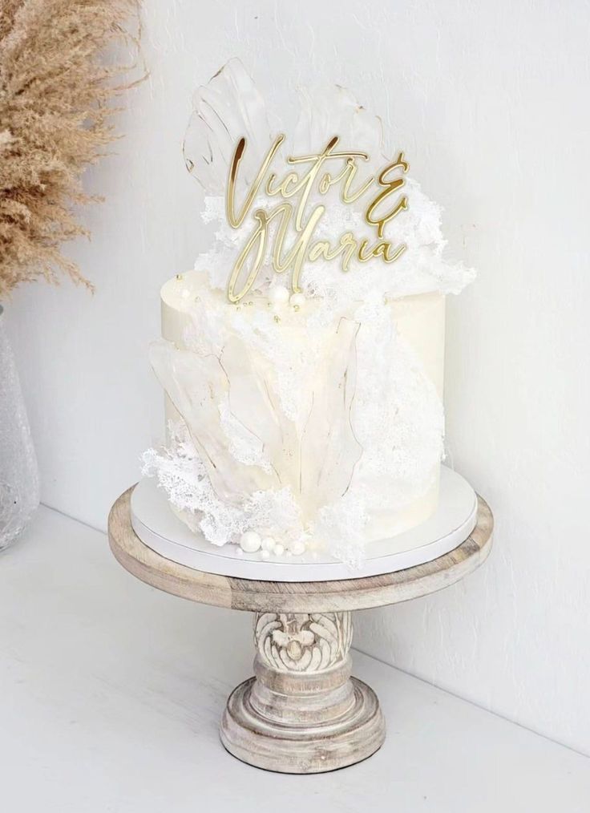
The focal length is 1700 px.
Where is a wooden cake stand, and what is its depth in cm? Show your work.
Location: (301, 648)
Opposite edges: (112, 550), (372, 690)
Size in pixels = √((372 - 112)² + (690 - 550)²) = 295 px
Actual size ≈ 22.5 cm
Depth = focal length · actual size / size in pixels = 1700 · 22.5 / 295 = 129.7 cm
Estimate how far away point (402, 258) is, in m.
1.246
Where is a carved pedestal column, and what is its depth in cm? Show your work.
Location: (302, 698)
Opposite edges: (297, 771), (307, 616)
Size in pixels = √((307 - 297)² + (771 - 616)²) = 155 px
Actual size ≈ 12.0 cm
Depth = focal length · actual size / size in pixels = 1700 · 12.0 / 155 = 131.6 cm
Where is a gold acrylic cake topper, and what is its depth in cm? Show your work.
Location: (298, 213)
Opposite edges: (233, 228), (402, 185)
Size in pixels = √((402 - 233)² + (228 - 185)²) = 174 px
Actual size ≈ 12.5 cm
Depth = focal length · actual size / size in pixels = 1700 · 12.5 / 174 = 122.1 cm
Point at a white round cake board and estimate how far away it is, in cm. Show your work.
Location: (306, 566)
Opposite edges: (143, 541), (472, 529)
Size in pixels = √((472 - 143)² + (541 - 529)²) = 329 px
Actual size ≈ 23.8 cm
Depth = focal length · actual size / size in pixels = 1700 · 23.8 / 329 = 123.0 cm
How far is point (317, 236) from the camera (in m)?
1.245
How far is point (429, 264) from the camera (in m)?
1.256
